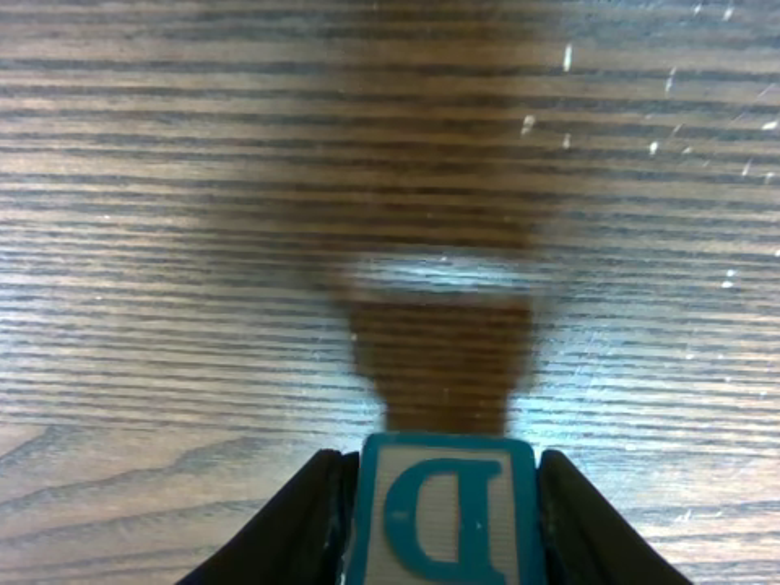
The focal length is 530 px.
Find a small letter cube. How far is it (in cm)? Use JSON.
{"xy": [447, 525], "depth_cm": 8.3}
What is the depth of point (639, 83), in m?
0.08
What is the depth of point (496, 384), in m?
0.11
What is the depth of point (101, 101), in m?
0.09
